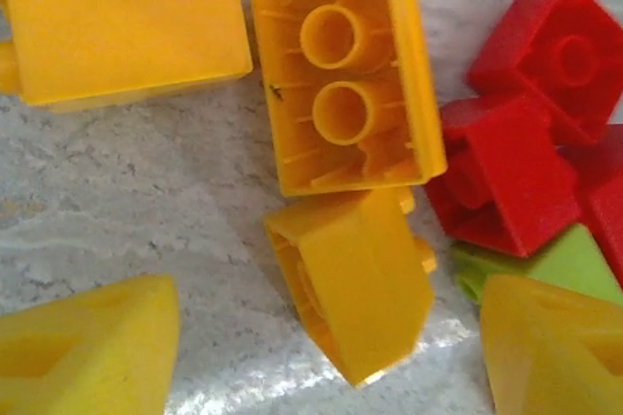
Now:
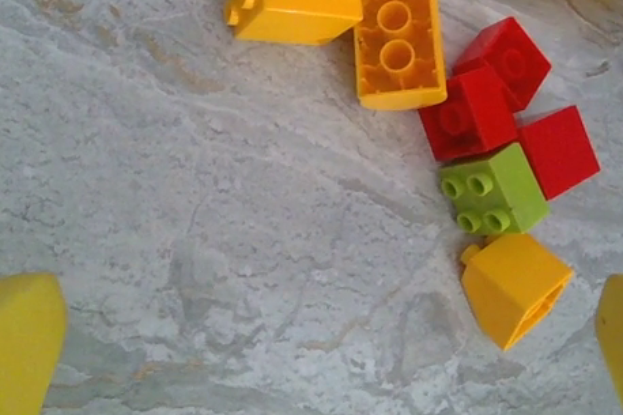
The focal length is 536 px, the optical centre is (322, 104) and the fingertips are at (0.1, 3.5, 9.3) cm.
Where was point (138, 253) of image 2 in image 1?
out of view
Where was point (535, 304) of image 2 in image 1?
out of view
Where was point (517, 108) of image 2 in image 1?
[583, 144]
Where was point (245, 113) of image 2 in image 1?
[93, 240]
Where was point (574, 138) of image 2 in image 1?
out of view
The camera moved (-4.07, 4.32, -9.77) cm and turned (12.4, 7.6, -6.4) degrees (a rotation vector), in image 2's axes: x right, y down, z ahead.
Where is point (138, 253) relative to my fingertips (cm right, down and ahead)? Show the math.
Match in image 1: out of view, so can't triangulate
Estimated depth ~ 17.0 cm
Right of the camera = (x - centre x) * depth / focal length = (138 - 322) * 17.0 / 536 = -5.8 cm
Down from the camera = (y - centre y) * depth / focal length = (253 - 104) * 17.0 / 536 = 4.7 cm
From the fingertips = (right, down, depth) - fingertips = (-5.8, 4.7, 17.0) - (0.1, 3.5, 9.3) = (-5.9, 1.2, 7.7) cm
Would closing now pinch that exact spot? no
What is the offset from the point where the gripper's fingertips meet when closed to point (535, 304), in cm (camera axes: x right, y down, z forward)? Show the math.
Match in image 1: out of view, so can't triangulate
Estimated depth ~ 20.1 cm
Right of the camera ~ 8.1 cm
Down from the camera ~ 7.6 cm
From the fingertips = (right, down, depth) - fingertips = (8.1, 7.6, 20.1) - (0.1, 3.5, 9.3) = (8.0, 4.1, 10.8) cm
Would closing now pinch that exact spot? no
